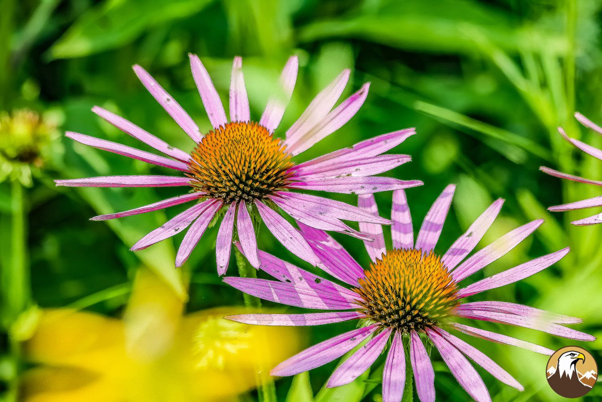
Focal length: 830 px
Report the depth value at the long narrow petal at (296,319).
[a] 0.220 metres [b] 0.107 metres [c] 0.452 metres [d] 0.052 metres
[a] 0.220 metres
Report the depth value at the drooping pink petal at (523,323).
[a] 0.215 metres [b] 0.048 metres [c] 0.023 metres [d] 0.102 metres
[a] 0.215 metres
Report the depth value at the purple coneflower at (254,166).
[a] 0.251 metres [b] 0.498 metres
[a] 0.251 metres
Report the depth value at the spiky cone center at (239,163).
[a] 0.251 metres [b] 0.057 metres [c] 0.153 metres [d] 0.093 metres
[a] 0.251 metres
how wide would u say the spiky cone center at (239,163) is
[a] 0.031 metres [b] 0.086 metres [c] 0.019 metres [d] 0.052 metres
[a] 0.031 metres
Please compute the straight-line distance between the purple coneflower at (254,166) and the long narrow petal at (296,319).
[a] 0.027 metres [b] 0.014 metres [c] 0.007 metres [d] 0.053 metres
[d] 0.053 metres
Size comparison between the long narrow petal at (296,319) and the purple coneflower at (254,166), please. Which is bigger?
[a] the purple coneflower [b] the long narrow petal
[a] the purple coneflower
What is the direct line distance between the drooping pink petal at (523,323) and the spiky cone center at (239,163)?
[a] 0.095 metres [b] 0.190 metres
[a] 0.095 metres
